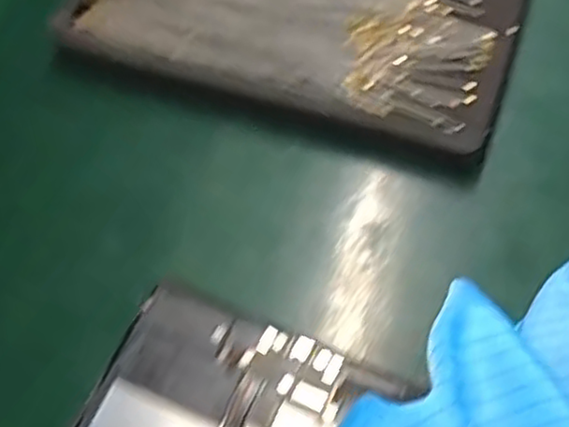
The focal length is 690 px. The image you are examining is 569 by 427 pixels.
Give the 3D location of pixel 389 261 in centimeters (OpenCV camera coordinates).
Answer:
(5.2, 2.4, 33.6)

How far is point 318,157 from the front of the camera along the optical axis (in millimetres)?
352

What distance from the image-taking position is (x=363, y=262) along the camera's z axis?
0.339 m

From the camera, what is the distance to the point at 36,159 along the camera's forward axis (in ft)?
1.259

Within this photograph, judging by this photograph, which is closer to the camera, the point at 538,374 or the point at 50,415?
the point at 538,374

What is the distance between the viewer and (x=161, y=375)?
0.979 feet

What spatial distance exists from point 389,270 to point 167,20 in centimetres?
18.5

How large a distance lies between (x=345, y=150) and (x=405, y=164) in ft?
0.103

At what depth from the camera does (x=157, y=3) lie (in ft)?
1.286

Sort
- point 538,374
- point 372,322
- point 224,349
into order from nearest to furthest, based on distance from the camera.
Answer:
point 538,374, point 224,349, point 372,322

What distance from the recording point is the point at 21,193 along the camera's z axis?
37.7cm

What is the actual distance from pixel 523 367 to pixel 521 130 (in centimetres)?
20.2

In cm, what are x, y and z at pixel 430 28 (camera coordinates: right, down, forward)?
(8.1, -10.2, 37.2)

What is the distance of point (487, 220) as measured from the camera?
33.8 centimetres

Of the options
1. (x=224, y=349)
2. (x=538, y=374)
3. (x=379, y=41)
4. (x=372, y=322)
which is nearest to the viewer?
(x=538, y=374)

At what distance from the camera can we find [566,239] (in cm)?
33.1

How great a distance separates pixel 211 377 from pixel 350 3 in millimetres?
216

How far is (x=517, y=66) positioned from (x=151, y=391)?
24.9 cm

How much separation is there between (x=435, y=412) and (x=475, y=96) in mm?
231

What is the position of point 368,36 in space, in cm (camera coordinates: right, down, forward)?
(4.6, -9.7, 37.2)

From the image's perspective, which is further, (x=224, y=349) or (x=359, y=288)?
(x=359, y=288)

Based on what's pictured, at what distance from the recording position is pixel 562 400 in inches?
6.89

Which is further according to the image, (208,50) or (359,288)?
(208,50)
